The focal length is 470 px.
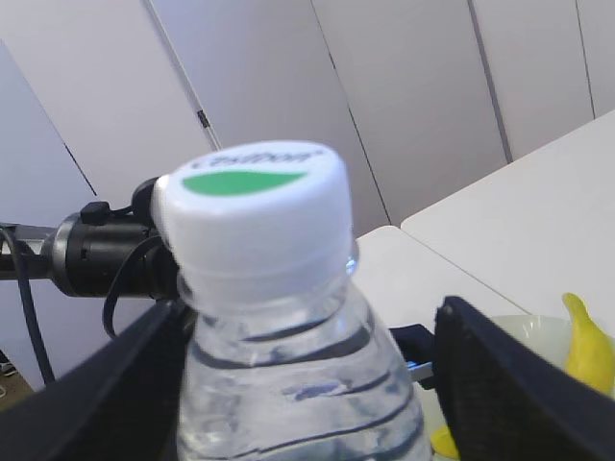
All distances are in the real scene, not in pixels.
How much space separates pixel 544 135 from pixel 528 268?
816 mm

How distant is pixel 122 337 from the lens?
9.5cm

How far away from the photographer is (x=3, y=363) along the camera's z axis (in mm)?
2447

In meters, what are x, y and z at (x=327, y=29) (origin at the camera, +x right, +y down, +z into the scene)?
(0.046, -0.500, 1.290)

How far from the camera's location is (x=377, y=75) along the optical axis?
4.448 feet

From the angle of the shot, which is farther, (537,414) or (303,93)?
(303,93)

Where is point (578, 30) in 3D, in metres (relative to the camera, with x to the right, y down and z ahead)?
(0.598, -0.406, 1.058)

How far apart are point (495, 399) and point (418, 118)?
4.610 feet

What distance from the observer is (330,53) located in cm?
131.1

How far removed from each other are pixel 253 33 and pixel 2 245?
1006 millimetres

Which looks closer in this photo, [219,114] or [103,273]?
[103,273]

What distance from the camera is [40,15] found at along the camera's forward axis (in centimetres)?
105.3

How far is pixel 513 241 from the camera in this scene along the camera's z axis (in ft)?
2.382

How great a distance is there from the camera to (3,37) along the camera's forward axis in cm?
105.2

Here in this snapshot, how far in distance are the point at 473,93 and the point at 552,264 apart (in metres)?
0.896

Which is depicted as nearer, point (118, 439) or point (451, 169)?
point (118, 439)

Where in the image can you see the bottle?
[260,231]

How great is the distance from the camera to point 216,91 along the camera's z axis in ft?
4.081
